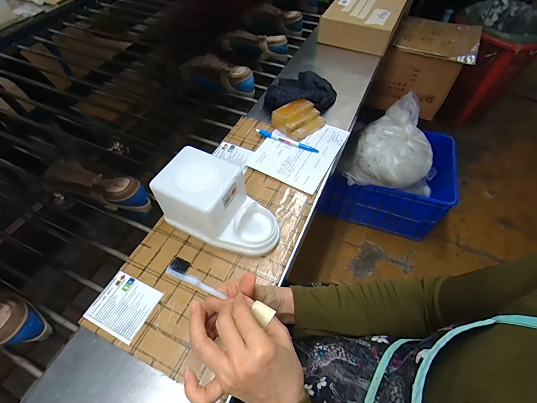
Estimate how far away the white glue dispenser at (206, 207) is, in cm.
44.5
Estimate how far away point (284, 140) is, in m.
0.591
